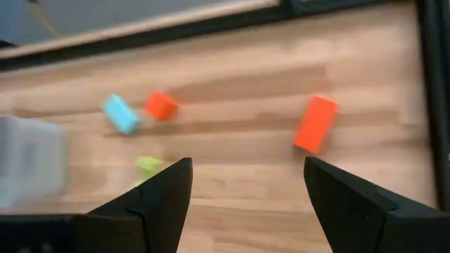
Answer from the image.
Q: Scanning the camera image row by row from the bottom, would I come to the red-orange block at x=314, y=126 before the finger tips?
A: no
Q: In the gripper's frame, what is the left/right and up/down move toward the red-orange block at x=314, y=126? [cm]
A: right: 9 cm and down: 4 cm
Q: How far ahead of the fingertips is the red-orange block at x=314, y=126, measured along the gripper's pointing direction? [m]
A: 0.15 m
